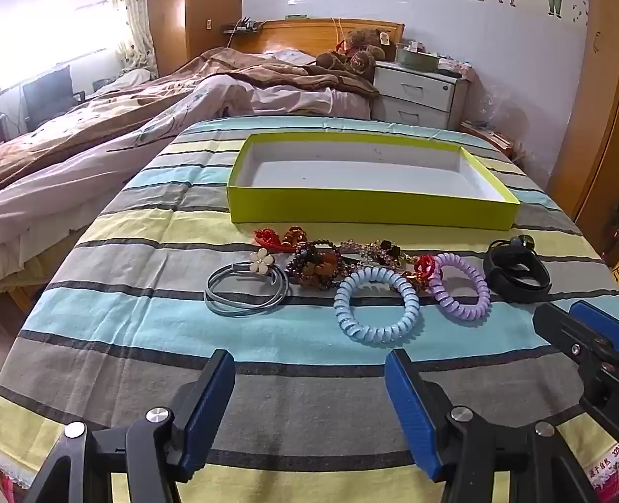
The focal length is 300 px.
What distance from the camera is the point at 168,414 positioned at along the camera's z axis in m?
0.070

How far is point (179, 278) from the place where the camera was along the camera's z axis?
0.662ft

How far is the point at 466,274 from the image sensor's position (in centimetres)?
20.4

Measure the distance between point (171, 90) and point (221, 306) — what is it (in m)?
1.515

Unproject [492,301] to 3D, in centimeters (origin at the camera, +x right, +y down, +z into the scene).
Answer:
(13.4, 3.5, 19.0)

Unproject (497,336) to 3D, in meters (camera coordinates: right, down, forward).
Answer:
(0.125, 0.054, 0.167)

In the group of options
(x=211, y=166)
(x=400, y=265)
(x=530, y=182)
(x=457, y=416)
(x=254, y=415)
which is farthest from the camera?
(x=530, y=182)

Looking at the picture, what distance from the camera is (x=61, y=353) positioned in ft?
0.452

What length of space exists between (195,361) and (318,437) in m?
0.078

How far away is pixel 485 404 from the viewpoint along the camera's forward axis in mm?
130

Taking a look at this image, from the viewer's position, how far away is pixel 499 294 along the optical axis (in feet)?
0.640

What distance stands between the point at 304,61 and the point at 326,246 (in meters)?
1.784

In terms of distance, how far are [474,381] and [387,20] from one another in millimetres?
1960

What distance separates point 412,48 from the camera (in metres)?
1.395

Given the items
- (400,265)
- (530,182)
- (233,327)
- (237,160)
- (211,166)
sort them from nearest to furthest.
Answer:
1. (233,327)
2. (400,265)
3. (237,160)
4. (211,166)
5. (530,182)

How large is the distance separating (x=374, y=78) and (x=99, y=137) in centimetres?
121.1

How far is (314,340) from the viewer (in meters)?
0.166

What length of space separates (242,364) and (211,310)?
44mm

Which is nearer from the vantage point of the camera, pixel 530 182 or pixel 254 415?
pixel 254 415

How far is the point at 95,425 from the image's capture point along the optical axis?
0.110 meters

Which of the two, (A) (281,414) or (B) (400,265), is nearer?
(A) (281,414)

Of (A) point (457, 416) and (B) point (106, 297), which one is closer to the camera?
(A) point (457, 416)

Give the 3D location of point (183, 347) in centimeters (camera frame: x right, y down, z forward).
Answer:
(-7.2, 5.4, 15.6)
